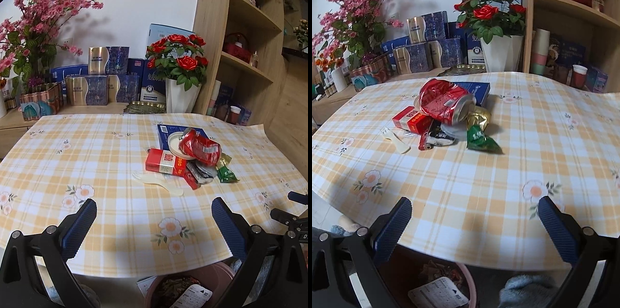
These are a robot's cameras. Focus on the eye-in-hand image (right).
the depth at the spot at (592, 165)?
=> Around 8.8in.
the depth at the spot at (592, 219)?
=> Around 6.2in.
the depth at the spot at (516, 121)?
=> Around 12.7in.
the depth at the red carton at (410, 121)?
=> Around 11.6in.
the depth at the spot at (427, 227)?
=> Around 7.2in.
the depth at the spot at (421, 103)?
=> Around 10.6in.
